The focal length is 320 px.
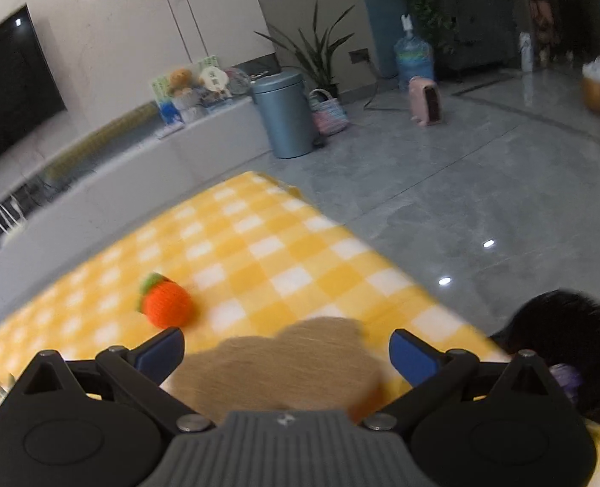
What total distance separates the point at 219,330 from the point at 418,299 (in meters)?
0.159

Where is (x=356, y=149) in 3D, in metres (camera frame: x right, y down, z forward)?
(0.264, -0.438, 1.426)

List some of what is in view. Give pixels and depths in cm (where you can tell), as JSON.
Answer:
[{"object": "black bin", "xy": [570, 351]}, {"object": "orange fruit", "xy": [165, 309], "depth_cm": 23.9}, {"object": "sponge", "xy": [285, 372], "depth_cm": 15.7}]

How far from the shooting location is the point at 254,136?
158.3 cm

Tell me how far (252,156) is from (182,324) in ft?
4.876

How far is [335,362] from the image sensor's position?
15.8 centimetres

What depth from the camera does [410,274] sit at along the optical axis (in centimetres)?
78.3

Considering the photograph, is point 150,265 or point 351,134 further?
point 351,134

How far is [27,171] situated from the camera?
48.32 inches

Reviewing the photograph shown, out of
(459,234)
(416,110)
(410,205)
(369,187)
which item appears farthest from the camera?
(416,110)

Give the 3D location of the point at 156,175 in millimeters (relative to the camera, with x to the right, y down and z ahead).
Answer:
(-695, -338, 1426)

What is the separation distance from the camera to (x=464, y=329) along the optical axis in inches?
7.62

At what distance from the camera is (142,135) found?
151.9cm

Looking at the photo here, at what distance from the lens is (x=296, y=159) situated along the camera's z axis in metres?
1.493

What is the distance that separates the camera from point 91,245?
1.387 meters

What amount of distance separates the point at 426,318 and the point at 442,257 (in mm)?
656

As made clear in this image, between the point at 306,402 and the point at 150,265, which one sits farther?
the point at 150,265

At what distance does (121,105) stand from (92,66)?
28.5cm
